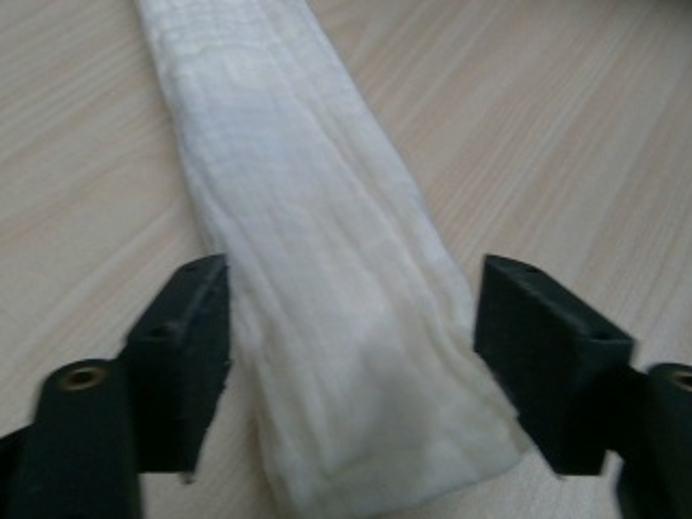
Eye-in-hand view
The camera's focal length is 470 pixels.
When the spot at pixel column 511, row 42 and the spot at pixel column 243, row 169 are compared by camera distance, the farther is the spot at pixel column 511, row 42.
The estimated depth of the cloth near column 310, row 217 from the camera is 0.15m.
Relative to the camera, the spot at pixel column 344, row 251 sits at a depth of 0.15m.
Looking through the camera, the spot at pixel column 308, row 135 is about 0.17m away.
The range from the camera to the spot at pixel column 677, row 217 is 0.18m.
